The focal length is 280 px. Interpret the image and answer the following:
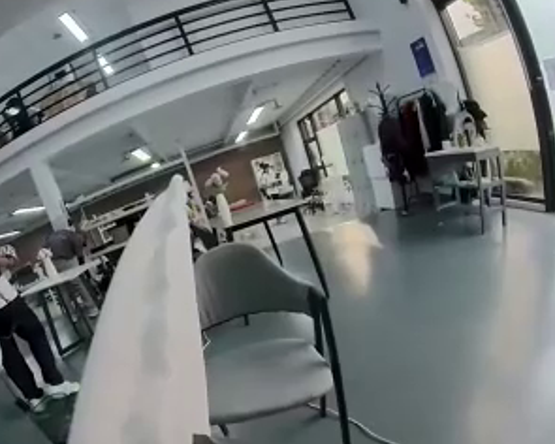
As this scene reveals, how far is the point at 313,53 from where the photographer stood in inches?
157.07

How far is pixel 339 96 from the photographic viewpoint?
5.399m

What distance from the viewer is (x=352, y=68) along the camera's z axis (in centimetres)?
479.7

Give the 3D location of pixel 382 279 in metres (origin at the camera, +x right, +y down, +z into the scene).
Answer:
(0.824, 0.411, 2.245)

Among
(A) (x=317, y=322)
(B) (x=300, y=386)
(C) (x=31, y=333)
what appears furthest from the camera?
(C) (x=31, y=333)

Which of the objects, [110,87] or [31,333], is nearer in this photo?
[31,333]

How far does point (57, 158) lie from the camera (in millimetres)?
3679

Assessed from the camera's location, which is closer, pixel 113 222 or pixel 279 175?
pixel 113 222

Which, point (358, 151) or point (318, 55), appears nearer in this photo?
point (318, 55)

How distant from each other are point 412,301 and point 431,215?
7.239 ft

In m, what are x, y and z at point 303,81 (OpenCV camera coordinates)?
(0.546, -2.478, 5.233)

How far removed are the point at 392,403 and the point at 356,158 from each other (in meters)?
4.364

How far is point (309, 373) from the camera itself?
0.721m

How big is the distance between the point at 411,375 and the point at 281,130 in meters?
5.390

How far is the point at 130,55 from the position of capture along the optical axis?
140.96 inches

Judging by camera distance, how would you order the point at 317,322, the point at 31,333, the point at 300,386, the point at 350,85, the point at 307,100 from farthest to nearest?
the point at 307,100, the point at 350,85, the point at 31,333, the point at 317,322, the point at 300,386

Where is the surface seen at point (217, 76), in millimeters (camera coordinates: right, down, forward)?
(-696, -1975, 3761)

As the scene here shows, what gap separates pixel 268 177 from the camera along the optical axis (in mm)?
5790

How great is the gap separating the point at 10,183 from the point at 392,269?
5.274m

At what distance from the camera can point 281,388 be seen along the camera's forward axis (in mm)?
674

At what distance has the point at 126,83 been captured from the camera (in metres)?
3.425

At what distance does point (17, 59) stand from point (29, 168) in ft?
5.731

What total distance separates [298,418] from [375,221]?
3447 millimetres
